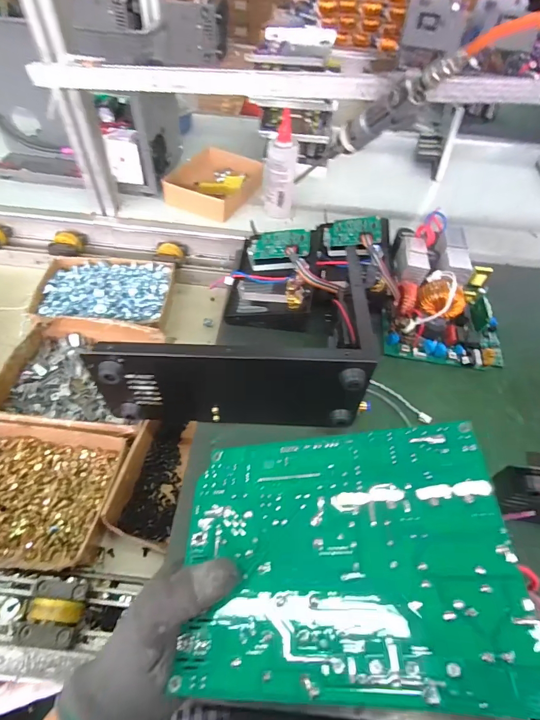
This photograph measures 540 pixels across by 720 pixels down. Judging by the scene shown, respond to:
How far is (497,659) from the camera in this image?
207mm

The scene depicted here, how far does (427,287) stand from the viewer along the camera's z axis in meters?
0.540

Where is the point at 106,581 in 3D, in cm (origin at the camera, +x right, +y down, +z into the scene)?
(-18.2, 24.8, 42.1)

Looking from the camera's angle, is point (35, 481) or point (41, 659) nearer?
point (41, 659)

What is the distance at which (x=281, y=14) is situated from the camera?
1529 millimetres

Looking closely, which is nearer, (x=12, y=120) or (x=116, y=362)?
(x=116, y=362)

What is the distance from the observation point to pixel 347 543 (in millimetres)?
268

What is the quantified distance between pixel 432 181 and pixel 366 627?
0.909 meters

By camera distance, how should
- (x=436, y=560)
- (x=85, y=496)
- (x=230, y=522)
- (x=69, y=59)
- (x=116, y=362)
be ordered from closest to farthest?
(x=436, y=560), (x=230, y=522), (x=116, y=362), (x=85, y=496), (x=69, y=59)

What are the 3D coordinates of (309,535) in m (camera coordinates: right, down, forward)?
(0.029, 0.129, 0.278)

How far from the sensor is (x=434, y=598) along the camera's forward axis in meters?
0.234

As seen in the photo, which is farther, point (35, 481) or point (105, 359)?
point (35, 481)

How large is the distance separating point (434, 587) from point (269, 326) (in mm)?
379

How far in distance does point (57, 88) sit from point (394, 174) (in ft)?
2.262

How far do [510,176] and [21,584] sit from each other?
119.2 centimetres

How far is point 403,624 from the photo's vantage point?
0.230 m

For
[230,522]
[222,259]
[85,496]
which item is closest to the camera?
[230,522]

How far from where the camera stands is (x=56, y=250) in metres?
0.693

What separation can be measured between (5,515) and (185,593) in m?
0.318

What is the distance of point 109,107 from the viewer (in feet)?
2.159

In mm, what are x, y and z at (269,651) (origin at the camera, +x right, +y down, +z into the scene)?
(0, 187, 243)

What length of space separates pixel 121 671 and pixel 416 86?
0.611 metres

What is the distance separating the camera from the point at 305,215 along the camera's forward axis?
2.432 ft
